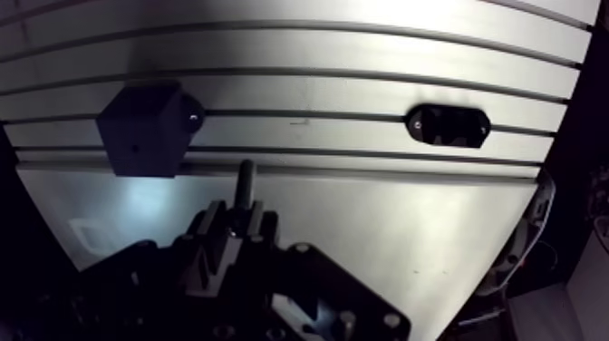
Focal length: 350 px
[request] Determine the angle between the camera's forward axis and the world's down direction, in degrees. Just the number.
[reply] 37
